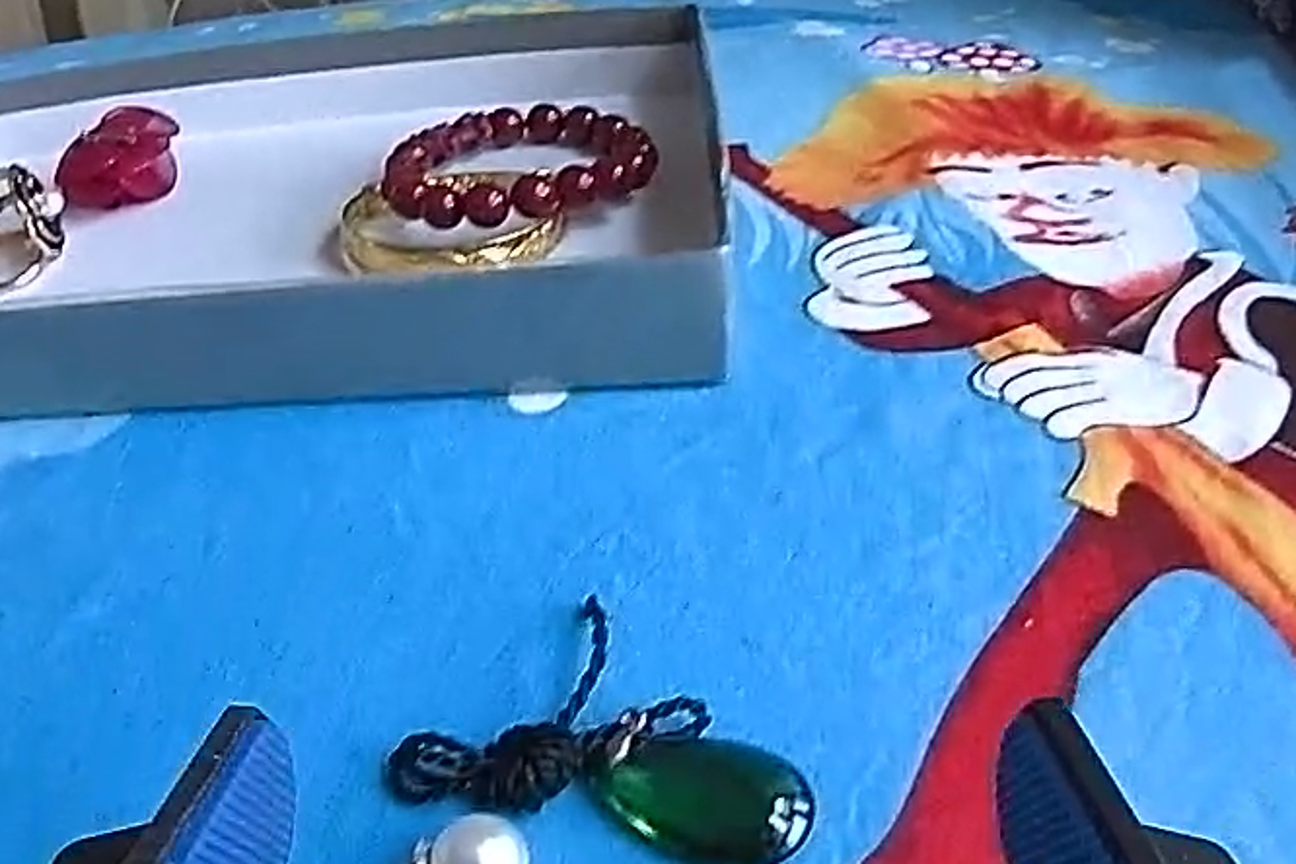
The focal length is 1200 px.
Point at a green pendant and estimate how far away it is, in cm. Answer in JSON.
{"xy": [722, 804], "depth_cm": 16.8}
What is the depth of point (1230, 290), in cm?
28.4
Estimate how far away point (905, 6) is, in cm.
46.8
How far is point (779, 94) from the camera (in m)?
0.390
